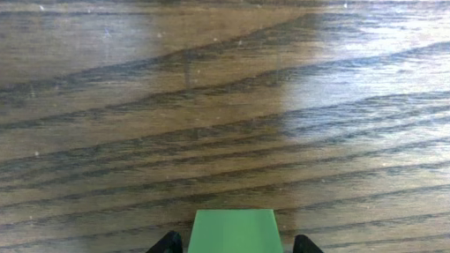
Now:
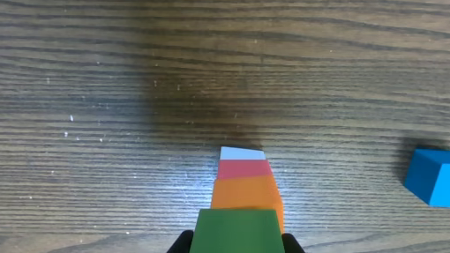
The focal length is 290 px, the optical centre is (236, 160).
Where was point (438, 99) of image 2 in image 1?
out of view
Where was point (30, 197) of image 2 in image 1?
out of view
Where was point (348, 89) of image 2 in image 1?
out of view
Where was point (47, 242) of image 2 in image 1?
out of view
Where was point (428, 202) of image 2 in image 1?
out of view
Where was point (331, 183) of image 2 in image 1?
out of view
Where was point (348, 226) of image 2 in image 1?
out of view
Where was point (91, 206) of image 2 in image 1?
out of view
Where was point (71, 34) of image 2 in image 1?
out of view
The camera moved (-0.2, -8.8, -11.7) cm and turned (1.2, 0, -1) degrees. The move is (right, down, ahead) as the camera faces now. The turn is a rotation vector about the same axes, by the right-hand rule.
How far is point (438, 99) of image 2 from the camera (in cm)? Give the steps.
Same point in image 1: out of view, so can't triangulate
Depth ≈ 16.7 cm
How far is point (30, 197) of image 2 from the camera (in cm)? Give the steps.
Same point in image 1: out of view, so can't triangulate
Depth ≈ 18.4 cm
